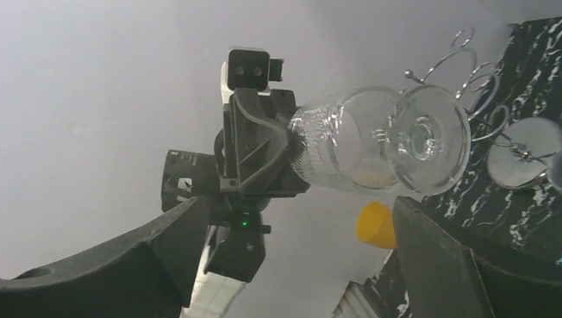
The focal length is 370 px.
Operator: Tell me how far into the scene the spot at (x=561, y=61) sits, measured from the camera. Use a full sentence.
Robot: The range from the camera to the spot at (x=561, y=61) is 664mm.
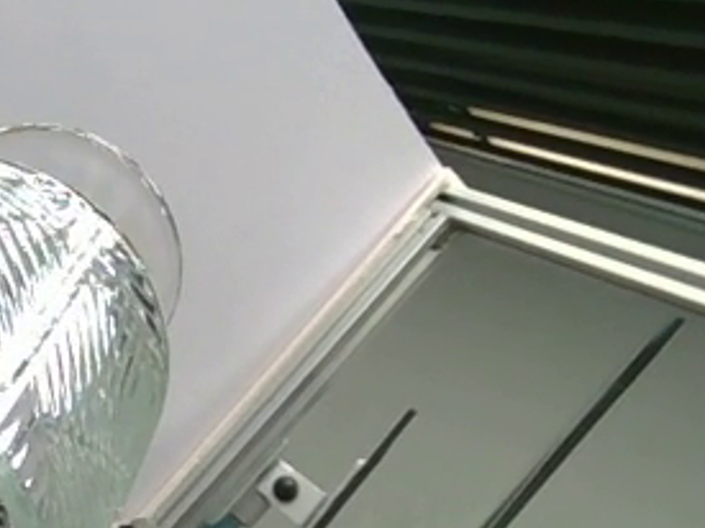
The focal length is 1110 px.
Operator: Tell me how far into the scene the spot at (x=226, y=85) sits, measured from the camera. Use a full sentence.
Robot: The range from the camera to the spot at (x=226, y=85) is 851mm.
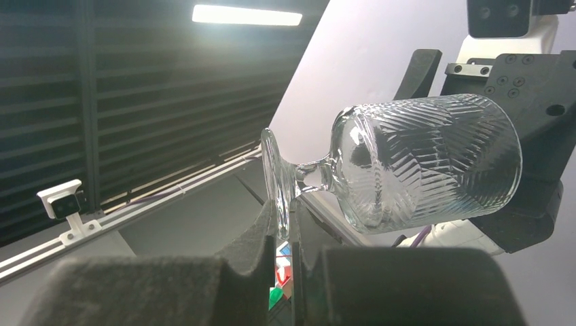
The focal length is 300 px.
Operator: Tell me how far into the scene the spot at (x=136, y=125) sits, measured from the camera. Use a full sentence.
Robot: The range from the camera to the spot at (x=136, y=125) is 1938mm.
